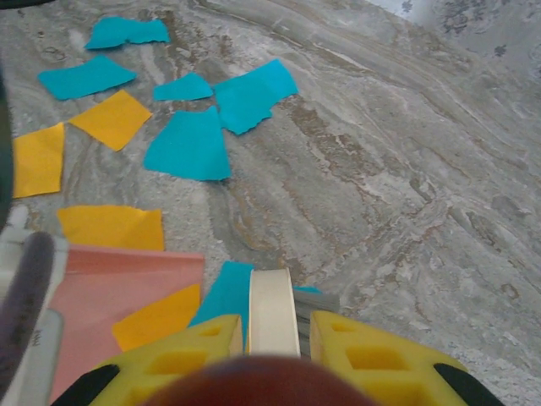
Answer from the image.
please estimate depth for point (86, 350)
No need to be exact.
Approximately 0.20 meters
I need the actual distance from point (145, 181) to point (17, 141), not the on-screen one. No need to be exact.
Approximately 0.11 meters
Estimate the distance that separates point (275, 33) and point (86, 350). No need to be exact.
Approximately 0.33 meters
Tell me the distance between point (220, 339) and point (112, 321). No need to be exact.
Approximately 0.17 meters
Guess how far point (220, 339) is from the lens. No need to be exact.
Approximately 0.07 meters
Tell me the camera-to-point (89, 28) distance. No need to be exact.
Approximately 0.32 meters
